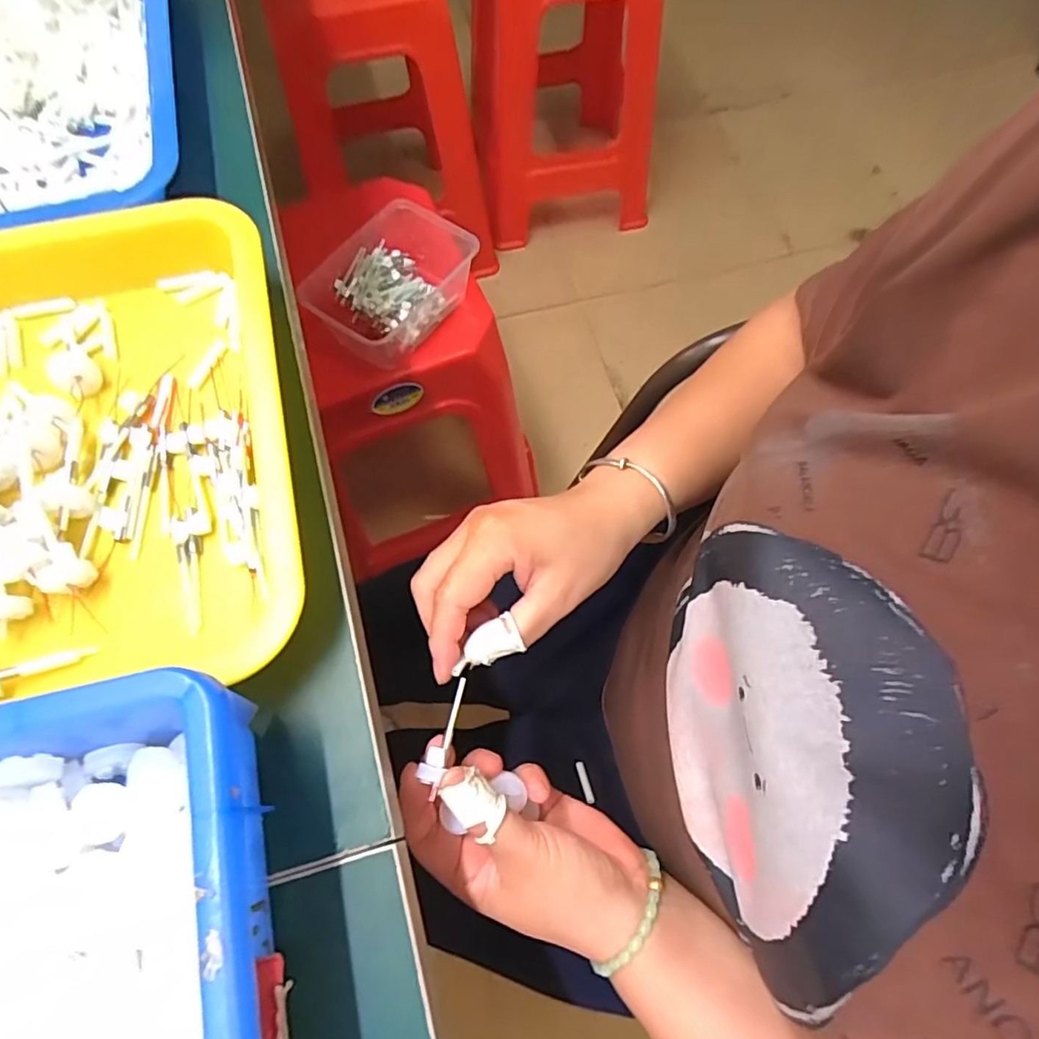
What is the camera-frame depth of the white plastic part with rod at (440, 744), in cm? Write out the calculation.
Edge pixels: (468, 671), (420, 782)
Actual size across the view ≈ 6.0 cm
Size in the image = sqrt((468 - 420)^2 + (782 - 671)^2) = 121 px
Focal length ≈ 580 px
Distance from the camera = focal length * actual size / size in the image = 580 * 6.0 / 121 = 28.8 cm
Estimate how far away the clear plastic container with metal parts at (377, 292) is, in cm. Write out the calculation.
Edge pixels: (453, 223), (339, 341)
Actual size across the view ≈ 17.4 cm
Size in the image = sqrt((453 - 339)^2 + (341 - 223)^2) = 164 px
Distance from the camera = focal length * actual size / size in the image = 580 * 17.4 / 164 = 61.5 cm
